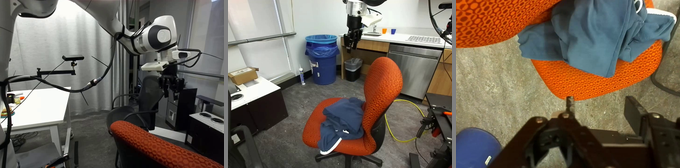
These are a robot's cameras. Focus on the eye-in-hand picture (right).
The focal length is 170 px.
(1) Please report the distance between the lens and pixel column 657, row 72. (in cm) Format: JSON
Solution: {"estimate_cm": 119.9}
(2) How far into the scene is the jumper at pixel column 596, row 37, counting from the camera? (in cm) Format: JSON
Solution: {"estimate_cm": 52.2}
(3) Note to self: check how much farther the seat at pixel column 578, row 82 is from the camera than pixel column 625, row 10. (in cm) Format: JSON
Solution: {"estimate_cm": 26.2}
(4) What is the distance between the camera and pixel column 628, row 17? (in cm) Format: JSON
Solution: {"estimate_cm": 49.1}
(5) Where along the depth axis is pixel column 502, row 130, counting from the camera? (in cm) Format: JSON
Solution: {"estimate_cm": 162.8}
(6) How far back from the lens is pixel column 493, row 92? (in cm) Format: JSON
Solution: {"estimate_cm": 144.4}
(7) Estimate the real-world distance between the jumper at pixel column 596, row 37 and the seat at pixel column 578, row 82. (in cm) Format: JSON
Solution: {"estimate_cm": 26.2}
